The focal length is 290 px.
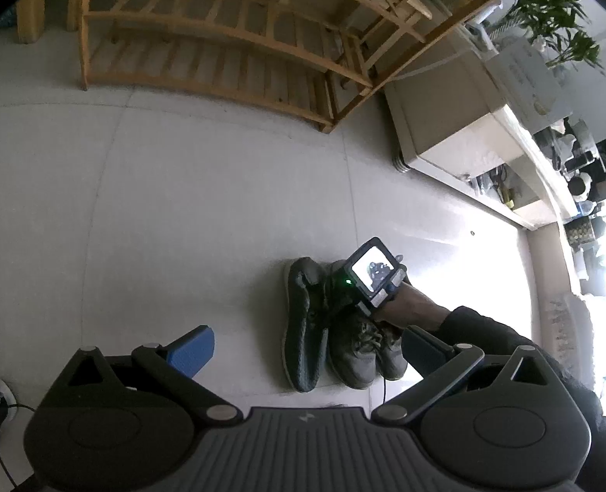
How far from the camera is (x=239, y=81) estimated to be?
671 mm

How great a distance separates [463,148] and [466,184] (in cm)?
25.1

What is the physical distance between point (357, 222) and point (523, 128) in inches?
23.56

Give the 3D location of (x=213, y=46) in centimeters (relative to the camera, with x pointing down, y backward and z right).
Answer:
(-57.7, -66.2, -25.8)

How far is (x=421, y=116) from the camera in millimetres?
805

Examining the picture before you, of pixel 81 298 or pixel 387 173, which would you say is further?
pixel 387 173

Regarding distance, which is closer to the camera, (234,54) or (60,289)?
(60,289)

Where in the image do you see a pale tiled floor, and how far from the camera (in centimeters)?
(188, 212), 54.8 centimeters

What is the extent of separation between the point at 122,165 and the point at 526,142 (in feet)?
3.621

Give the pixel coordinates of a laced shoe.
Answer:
[353, 356]

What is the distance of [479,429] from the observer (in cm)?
4.5

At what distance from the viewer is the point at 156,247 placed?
1.631 ft

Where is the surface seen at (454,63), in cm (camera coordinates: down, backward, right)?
(-56.9, -67.0, 45.9)

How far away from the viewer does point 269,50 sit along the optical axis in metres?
0.746

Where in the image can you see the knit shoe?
(304, 336)

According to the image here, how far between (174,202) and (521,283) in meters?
1.723

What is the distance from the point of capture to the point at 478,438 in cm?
4.3

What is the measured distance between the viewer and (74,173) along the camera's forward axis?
0.440 m

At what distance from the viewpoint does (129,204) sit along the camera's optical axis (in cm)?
49.0

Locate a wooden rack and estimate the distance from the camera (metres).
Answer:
(227, 54), 0.681 metres
